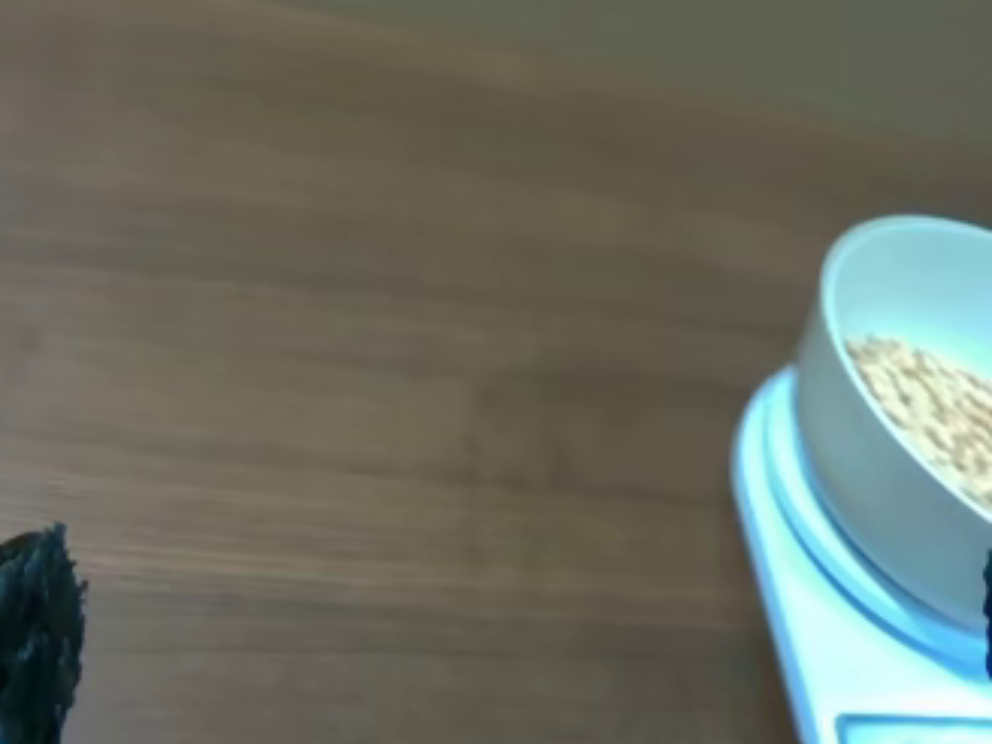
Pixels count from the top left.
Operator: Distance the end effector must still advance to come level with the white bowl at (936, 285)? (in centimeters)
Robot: 28.2
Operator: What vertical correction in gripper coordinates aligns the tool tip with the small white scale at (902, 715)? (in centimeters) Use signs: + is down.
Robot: +19.9
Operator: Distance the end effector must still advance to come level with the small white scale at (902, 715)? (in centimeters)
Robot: 14.4
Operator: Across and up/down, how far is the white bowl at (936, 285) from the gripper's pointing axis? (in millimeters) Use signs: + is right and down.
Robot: [+153, +118]
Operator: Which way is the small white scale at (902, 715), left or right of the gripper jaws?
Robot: right
